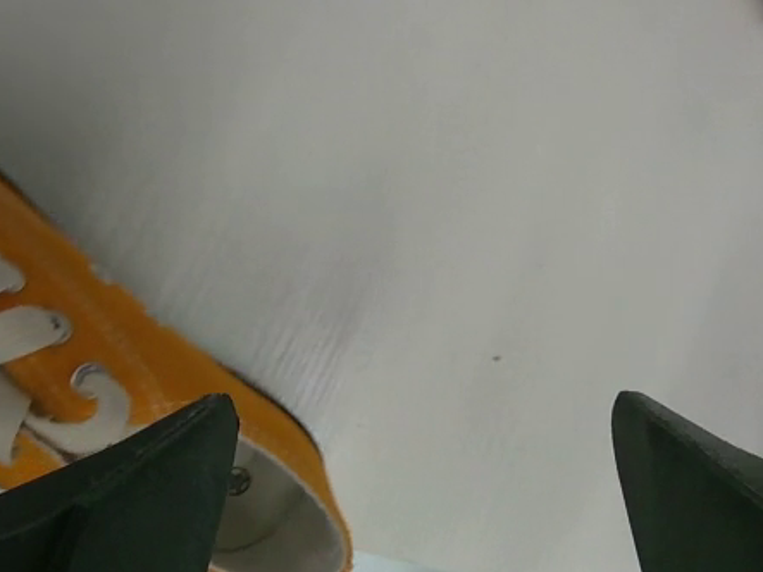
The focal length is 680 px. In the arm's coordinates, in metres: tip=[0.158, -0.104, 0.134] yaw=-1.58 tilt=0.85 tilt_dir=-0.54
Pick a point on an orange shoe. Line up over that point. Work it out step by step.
Orange shoe: pixel (7, 362)
Going straight down, the gripper lands at: (257, 326)
Error right in the picture: about -0.081 m
Error up in the picture: about 0.009 m, after correcting for the viewing angle (in raw pixels, the point is below the landing spot)
Picture right, in the arm's axes = (cos(yaw), sin(yaw)) = (cos(-1.58), sin(-1.58)) = (-0.009, -1.000)
Picture up, in the arm's axes = (-sin(yaw), cos(yaw)) = (1.000, -0.009)
Move = error right * picture right + error up * picture up = -0.081 * (-0.009, -1.000) + 0.009 * (1.000, -0.009) = (0.010, 0.081) m
Goal = tip + move = (0.158, -0.104) + (0.010, 0.081) = (0.168, -0.023) m
Length of the move = sqrt(0.010^2 + 0.081^2) = 0.082 m
Lined up before the move (within 0.02 m)? 0.082 >= 0.02, so no
